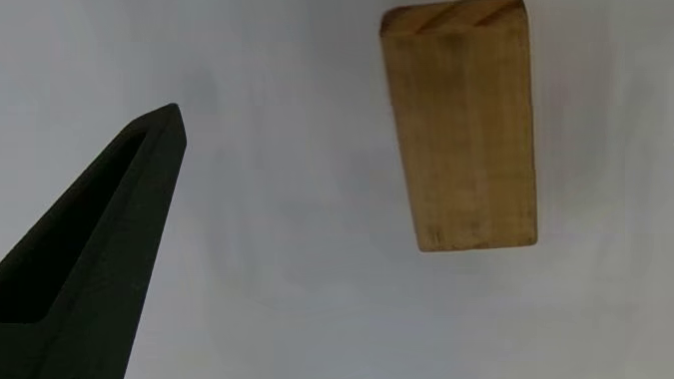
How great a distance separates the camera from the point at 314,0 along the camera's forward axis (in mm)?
147

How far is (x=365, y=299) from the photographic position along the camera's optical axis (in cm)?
20.8

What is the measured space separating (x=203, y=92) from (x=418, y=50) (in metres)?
0.06

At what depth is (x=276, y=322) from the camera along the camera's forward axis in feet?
0.71

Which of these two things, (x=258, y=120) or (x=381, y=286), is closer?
(x=258, y=120)

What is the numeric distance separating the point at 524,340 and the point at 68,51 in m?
0.16

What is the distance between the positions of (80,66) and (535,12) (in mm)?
112

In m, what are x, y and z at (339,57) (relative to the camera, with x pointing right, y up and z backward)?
(0.001, 0.032, -0.155)

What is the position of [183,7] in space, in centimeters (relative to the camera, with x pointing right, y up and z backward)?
(-3.6, 4.3, -15.1)

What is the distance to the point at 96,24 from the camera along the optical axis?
0.511 ft

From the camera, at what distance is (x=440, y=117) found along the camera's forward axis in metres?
0.14

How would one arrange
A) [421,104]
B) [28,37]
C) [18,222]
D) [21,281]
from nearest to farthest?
[21,281] < [421,104] < [28,37] < [18,222]

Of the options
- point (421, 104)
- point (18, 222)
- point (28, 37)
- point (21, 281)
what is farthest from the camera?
point (18, 222)

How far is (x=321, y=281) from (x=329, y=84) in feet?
0.23

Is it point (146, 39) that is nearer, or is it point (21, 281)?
point (21, 281)

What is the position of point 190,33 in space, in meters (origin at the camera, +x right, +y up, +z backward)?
(-0.035, 0.038, -0.155)

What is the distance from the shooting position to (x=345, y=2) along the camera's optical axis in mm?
146

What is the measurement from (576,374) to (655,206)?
0.08 metres

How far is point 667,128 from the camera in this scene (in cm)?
15.9

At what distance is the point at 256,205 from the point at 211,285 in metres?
0.04

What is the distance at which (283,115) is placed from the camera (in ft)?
0.55

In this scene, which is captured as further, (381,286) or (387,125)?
(381,286)

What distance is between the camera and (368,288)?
20.5cm
